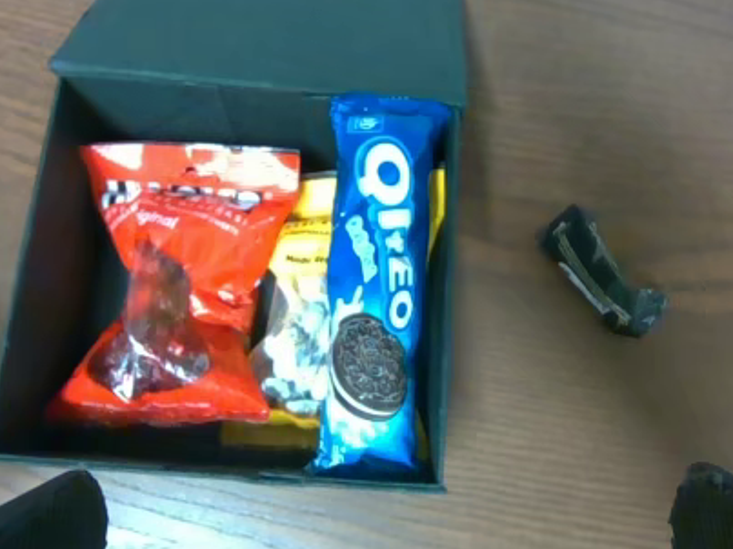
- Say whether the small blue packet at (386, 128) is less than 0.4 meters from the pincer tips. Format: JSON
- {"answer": true}
